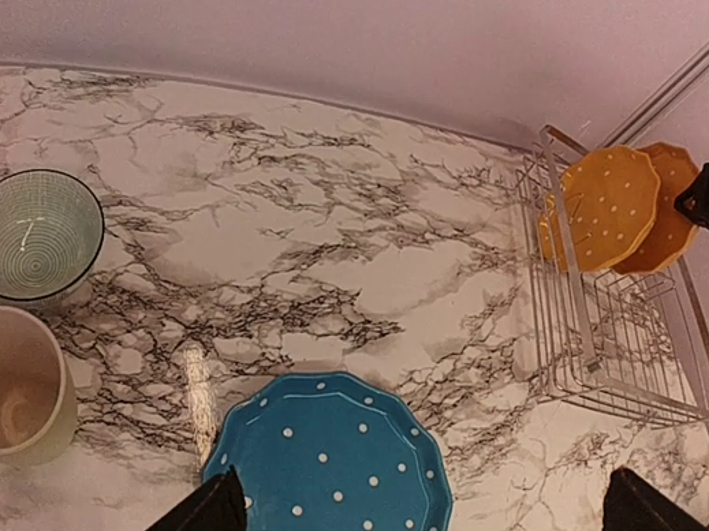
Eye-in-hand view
**Is the blue plate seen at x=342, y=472 left or right of the gripper, and by how much? (Unit: m) Format: JSON Count left as positive.**
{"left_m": 0.060}

**Is the mug left or right of the gripper, and by how much? (Unit: m) Format: JSON Use signs: + is left.**
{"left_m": 0.269}

**Is the small bowl seen at x=37, y=220 left or right of the gripper, and by how much? (Unit: m) Format: JSON Count left as positive.**
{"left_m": 0.309}

**How far forward of the tool tip is the small bowl seen at x=37, y=220, along the tool axis? (Unit: m) Format: JSON**
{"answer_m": 0.209}

